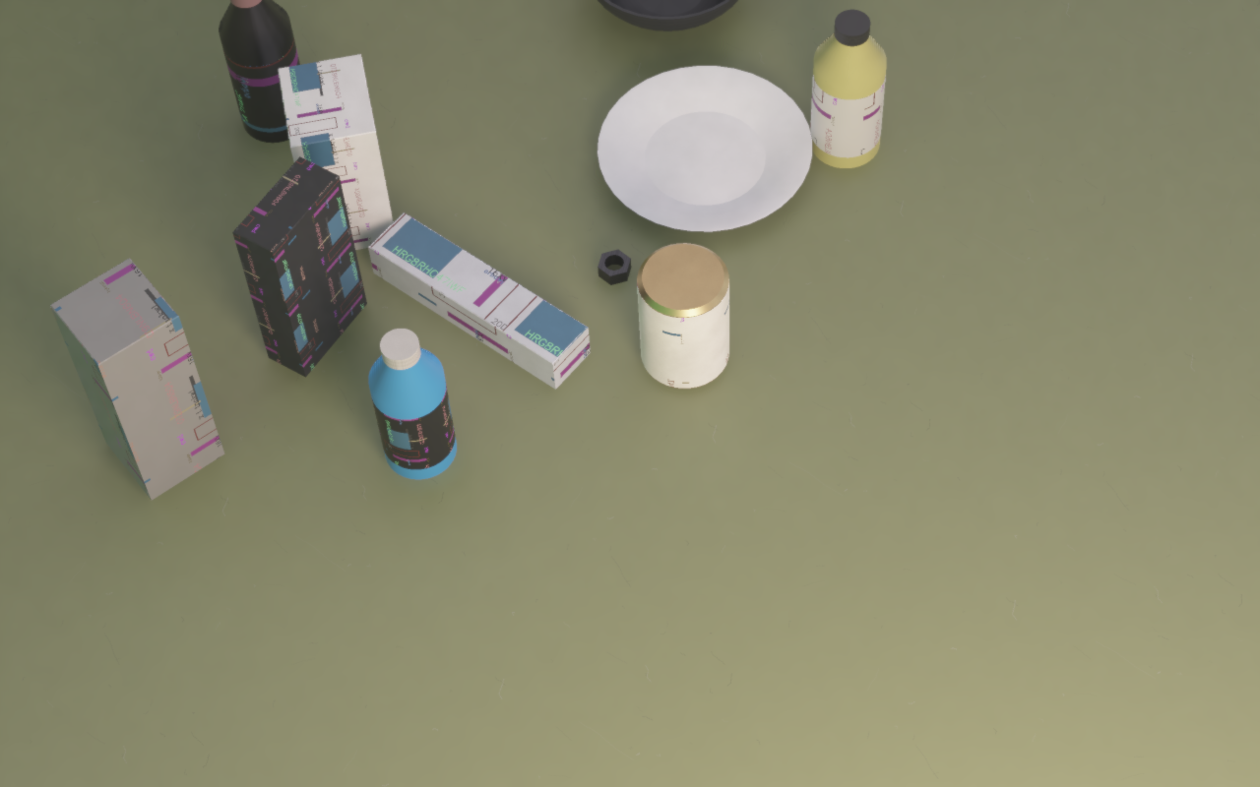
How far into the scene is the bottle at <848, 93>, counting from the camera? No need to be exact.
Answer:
about 2.0 metres
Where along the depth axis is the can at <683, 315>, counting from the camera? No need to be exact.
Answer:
about 1.9 metres
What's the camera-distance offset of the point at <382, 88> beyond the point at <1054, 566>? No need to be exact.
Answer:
about 0.3 metres
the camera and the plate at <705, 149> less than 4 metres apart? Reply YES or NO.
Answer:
YES
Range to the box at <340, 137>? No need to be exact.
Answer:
about 1.9 metres
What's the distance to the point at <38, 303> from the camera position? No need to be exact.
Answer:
about 2.0 metres
